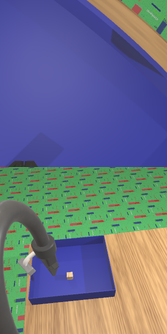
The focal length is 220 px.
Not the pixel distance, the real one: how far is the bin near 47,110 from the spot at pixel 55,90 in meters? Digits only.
0.015
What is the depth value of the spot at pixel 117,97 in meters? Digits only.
0.160
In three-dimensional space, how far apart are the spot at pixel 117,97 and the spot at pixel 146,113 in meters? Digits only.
0.028
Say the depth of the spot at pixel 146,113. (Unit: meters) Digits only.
0.166
